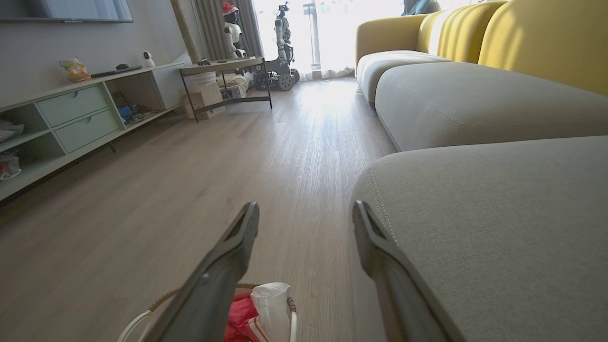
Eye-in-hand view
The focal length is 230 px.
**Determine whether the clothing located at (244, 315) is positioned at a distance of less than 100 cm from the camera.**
yes

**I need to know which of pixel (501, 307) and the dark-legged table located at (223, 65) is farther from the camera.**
dark-legged table located at (223, 65)

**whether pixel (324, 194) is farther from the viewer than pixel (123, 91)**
no

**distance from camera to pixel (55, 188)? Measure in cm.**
140.9

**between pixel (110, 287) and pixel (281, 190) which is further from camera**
pixel (281, 190)

